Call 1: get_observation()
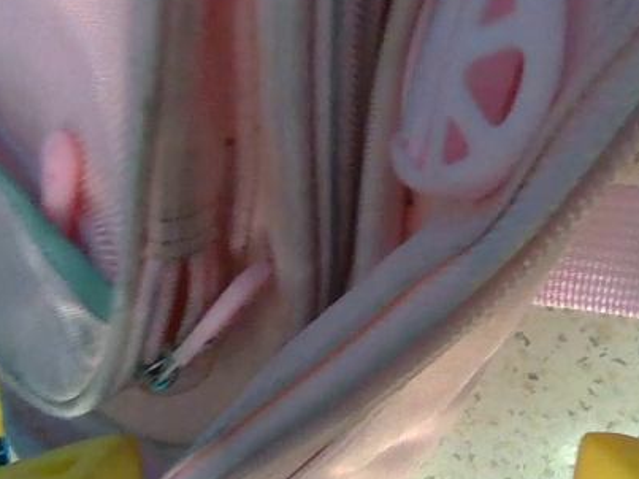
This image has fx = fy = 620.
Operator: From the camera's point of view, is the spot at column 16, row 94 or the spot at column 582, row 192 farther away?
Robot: the spot at column 16, row 94
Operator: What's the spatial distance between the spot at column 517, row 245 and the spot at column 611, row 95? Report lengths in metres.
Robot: about 0.018 meters
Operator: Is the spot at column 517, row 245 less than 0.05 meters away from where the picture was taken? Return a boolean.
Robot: false
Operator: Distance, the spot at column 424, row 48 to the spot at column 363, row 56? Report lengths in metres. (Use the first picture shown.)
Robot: about 0.016 meters
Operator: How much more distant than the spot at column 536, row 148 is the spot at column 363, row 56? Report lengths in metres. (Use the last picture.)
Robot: about 0.029 meters
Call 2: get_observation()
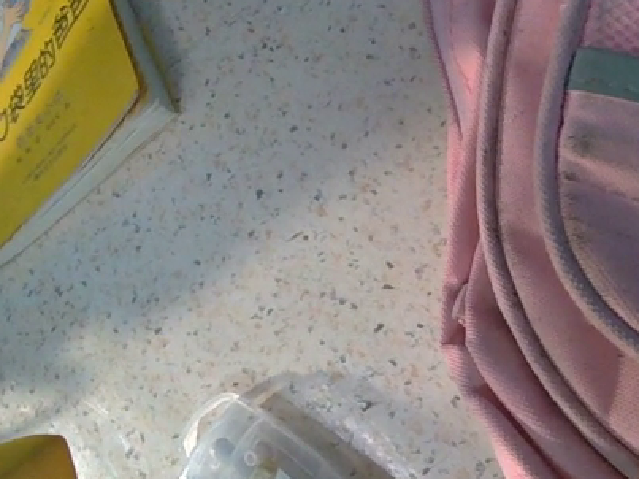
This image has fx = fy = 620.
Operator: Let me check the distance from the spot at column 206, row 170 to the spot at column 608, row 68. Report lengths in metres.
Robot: about 0.176 meters
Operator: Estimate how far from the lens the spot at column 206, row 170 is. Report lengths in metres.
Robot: about 0.262 meters
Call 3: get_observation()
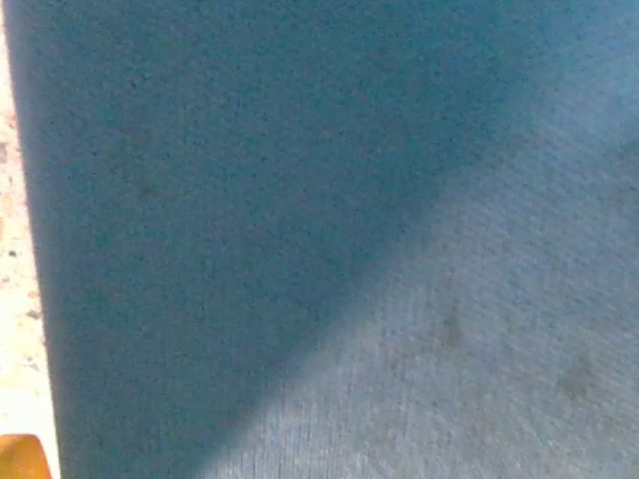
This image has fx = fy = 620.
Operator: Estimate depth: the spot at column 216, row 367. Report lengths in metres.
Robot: about 0.081 meters
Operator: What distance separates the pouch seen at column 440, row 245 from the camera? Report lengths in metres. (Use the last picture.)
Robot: about 0.072 meters
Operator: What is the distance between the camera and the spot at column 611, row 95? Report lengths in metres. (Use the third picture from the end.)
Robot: about 0.060 meters
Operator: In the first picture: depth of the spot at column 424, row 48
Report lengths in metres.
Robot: about 0.081 meters
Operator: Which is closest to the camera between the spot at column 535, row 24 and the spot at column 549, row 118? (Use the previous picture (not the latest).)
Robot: the spot at column 549, row 118
